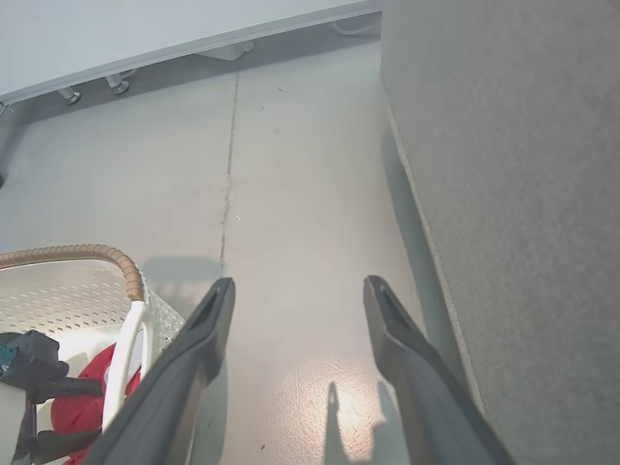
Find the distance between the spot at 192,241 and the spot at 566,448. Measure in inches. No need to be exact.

I get 16 in.

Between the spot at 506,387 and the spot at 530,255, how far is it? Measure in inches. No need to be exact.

approx 3 in

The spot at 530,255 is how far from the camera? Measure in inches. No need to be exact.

About 5 in.

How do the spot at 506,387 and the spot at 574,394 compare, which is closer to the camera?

The nearer one is the spot at 574,394.

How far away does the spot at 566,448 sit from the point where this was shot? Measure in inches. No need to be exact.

5 in.

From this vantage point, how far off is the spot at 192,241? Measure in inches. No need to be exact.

Around 17 in.

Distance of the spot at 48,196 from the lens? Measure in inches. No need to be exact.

Around 20 in.

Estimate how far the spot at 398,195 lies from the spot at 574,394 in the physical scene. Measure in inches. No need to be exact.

roughly 12 in

